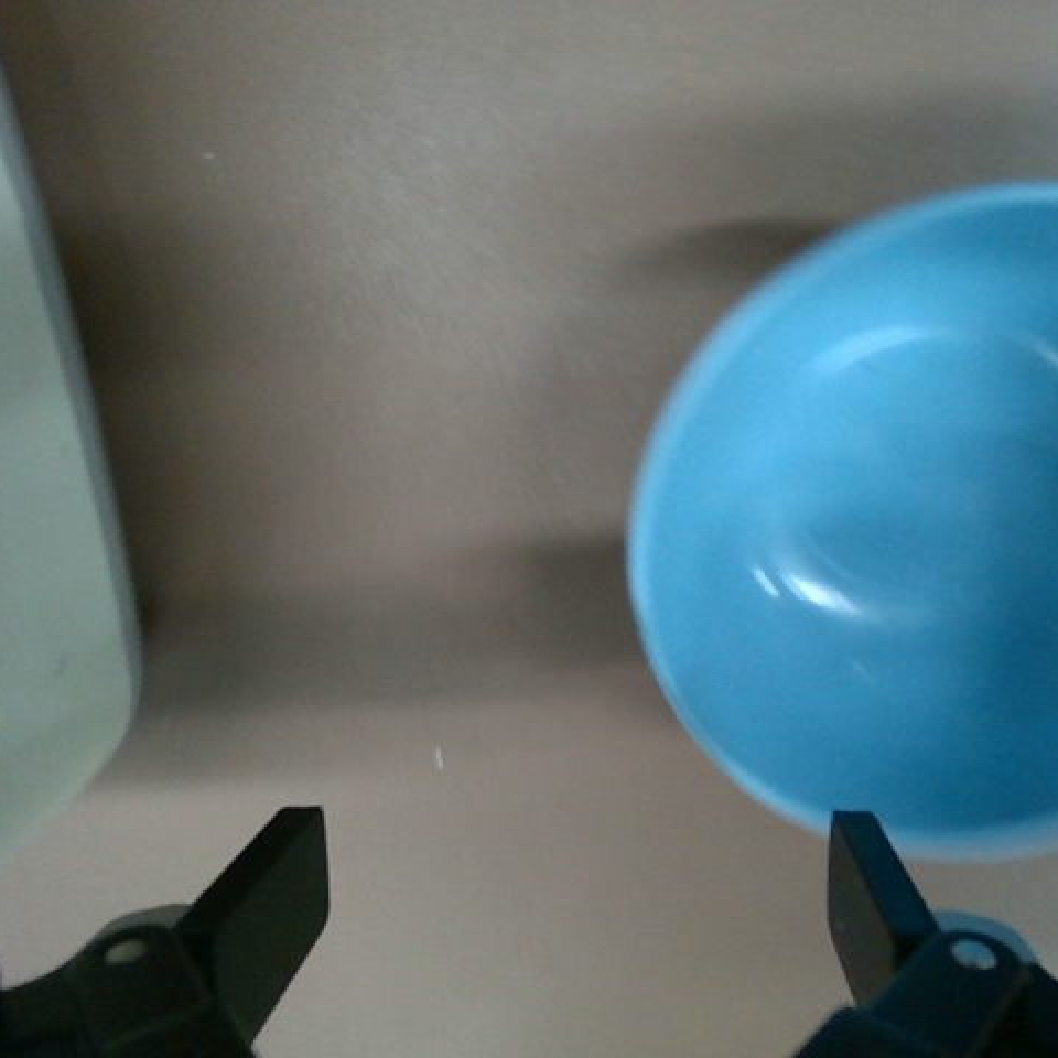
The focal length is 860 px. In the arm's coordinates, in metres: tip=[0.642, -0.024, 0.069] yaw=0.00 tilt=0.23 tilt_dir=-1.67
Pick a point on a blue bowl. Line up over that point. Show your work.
Blue bowl: pixel (979, 523)
Going straight down, the gripper lands at: (598, 685)
Error right in the image ~ 0.095 m
Error up in the image ~ 0.047 m
Image right, in the arm's axes = (cos(yaw), sin(yaw)) = (cos(0.00), sin(0.00)) = (1.000, 0.000)
Image up, in the arm's axes = (-sin(yaw), cos(yaw)) = (0.000, 1.000)
Move = error right * image right + error up * image up = 0.095 * (1.000, 0.000) + 0.047 * (0.000, 1.000) = (0.095, 0.047) m
Goal = tip + move = (0.642, -0.024) + (0.095, 0.047) = (0.737, 0.023) m
Length of the move = sqrt(0.095**2 + 0.047**2) = 0.106 m
Already lined up (within 0.02 m)? 0.106 >= 0.02, so no
